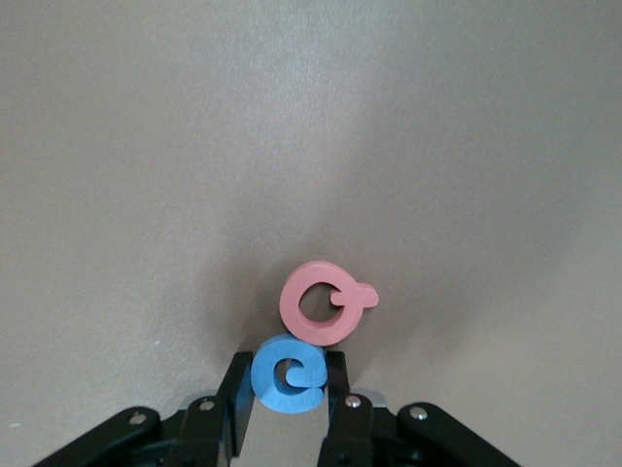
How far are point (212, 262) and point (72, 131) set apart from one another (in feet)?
0.25

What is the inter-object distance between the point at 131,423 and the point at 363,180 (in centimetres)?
11.5

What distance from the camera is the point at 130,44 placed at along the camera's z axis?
0.485 feet

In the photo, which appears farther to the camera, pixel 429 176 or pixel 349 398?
pixel 429 176

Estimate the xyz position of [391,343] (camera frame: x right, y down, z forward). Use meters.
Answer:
(0.033, 0.046, 0.159)

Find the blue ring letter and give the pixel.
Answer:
[287,375]

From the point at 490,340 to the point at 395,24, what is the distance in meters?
0.14

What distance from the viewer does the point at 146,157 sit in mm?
152

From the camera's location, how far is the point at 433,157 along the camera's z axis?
15.3cm

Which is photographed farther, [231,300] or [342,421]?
[231,300]

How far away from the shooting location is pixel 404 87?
5.91 inches

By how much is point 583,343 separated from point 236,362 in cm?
14.7

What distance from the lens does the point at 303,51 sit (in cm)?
14.9

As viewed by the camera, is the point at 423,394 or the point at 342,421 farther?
the point at 423,394

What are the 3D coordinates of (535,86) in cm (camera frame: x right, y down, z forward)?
(9.0, -6.0, 15.0)

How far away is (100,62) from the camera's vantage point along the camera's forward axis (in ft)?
0.49

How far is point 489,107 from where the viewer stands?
0.15 m

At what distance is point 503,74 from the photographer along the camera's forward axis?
15.0cm
